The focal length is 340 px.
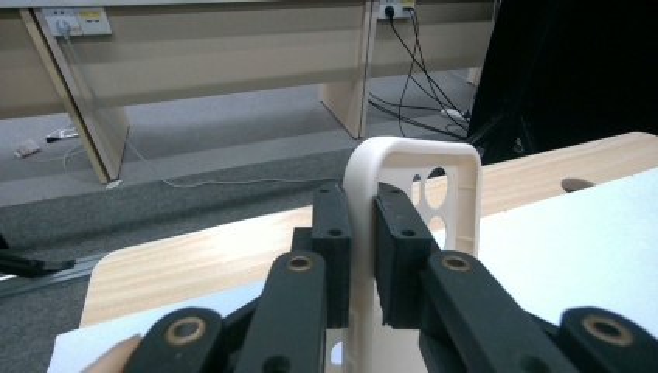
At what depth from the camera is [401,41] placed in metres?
1.562

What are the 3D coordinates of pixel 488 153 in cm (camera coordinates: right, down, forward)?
(72.9, -15.0, 151.7)

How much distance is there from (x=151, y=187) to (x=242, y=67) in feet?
2.137

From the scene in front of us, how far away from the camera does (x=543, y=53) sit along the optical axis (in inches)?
47.44

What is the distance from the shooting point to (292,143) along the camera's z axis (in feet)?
5.838

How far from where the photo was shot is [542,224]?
33.5cm

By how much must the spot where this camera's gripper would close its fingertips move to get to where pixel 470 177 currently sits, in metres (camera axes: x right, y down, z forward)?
(0.066, -0.011, 0.066)

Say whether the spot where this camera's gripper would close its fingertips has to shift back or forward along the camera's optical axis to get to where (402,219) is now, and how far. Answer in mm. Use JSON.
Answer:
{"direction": "back", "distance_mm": 28}

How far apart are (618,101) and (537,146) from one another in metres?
0.323

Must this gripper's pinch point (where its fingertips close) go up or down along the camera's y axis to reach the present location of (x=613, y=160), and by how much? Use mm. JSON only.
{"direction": "up", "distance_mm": 43}

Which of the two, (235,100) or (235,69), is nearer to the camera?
(235,69)

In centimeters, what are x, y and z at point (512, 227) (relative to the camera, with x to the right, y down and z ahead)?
(18.3, 4.1, 33.0)

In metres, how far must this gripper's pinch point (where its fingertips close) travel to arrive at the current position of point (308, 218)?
0.251

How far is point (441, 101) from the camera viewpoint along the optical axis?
83.53 inches

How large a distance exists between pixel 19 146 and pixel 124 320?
1.961m

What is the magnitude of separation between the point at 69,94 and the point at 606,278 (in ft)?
5.124

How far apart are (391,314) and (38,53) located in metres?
1.516

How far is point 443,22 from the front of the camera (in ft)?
5.169

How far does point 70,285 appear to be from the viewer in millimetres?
1018

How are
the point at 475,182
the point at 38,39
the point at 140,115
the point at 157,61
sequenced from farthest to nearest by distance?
1. the point at 140,115
2. the point at 157,61
3. the point at 38,39
4. the point at 475,182

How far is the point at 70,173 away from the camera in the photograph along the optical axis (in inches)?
59.17

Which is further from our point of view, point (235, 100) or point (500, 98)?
point (235, 100)

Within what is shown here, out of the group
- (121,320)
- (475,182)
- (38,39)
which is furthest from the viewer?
(38,39)

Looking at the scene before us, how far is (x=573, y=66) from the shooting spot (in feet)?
3.806

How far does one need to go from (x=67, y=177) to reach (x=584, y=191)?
5.942 ft

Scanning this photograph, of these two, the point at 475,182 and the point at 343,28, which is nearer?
the point at 475,182

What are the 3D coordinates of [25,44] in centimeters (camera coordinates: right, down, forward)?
(-99.4, -46.7, 110.1)
